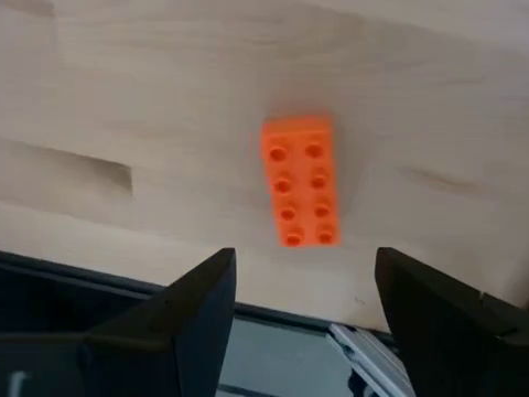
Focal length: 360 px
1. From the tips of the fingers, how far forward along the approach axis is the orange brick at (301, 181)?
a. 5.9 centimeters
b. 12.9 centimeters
a
